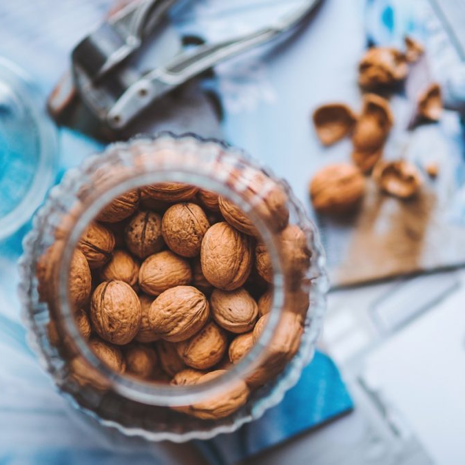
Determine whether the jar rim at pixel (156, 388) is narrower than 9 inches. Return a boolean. True
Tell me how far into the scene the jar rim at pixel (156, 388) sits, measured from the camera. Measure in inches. 15.1 inches.
